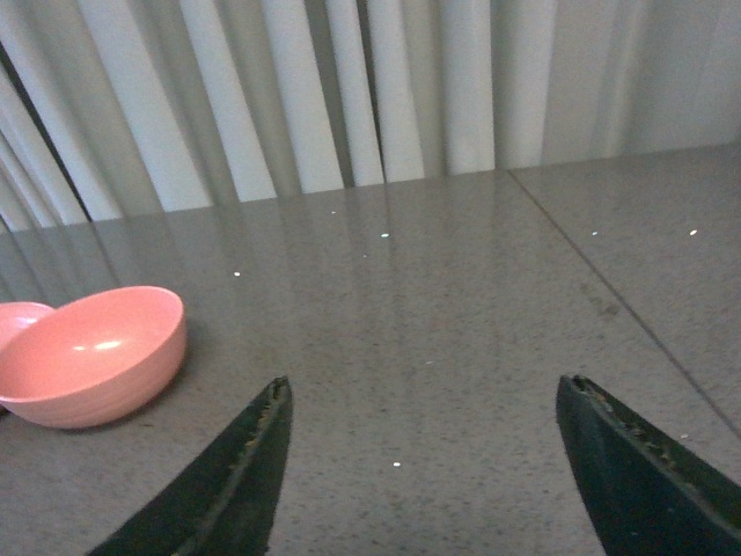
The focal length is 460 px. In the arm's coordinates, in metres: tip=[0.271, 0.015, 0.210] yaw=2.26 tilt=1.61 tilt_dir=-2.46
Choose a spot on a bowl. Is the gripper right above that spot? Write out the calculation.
Bowl: pixel (83, 367)
Going straight down, the gripper lands: below the image
Offset right in the image ≈ -0.264 m
Offset up in the image ≈ 0.221 m
Image right, in the arm's axes = (cos(yaw), sin(yaw)) = (cos(2.26), sin(2.26)) = (-0.636, 0.772)
Image up, in the arm's axes = (-sin(yaw), cos(yaw)) = (-0.772, -0.636)
Move = offset right × image right + offset up × image up = -0.264 × (-0.636, 0.772) + 0.221 × (-0.772, -0.636) = (-0.003, -0.344) m
Target = tip + move = (0.271, 0.015) + (-0.003, -0.344) = (0.268, -0.329) m
Distance to move = √((-0.003)² + (-0.344)²) = 0.344 m
Lined up (within 0.02 m)? 0.344 ≥ 0.02, so no
